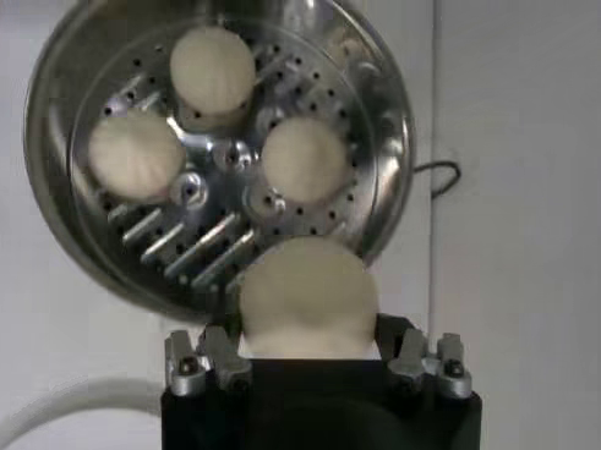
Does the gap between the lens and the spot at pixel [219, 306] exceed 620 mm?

no

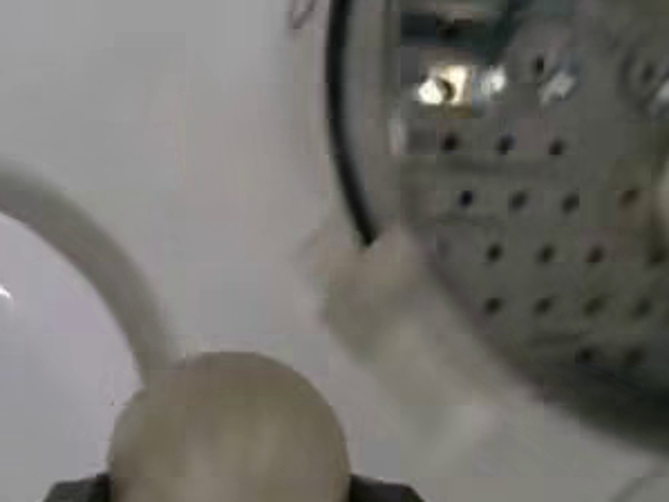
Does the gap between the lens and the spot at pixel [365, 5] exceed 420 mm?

no

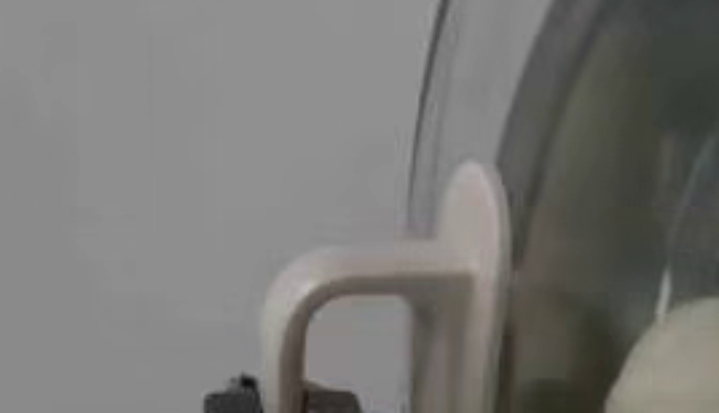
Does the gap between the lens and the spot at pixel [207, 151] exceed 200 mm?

yes

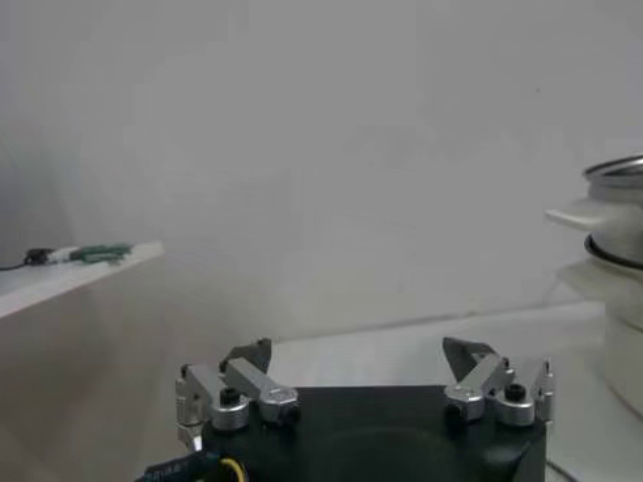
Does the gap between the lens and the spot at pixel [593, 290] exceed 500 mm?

no

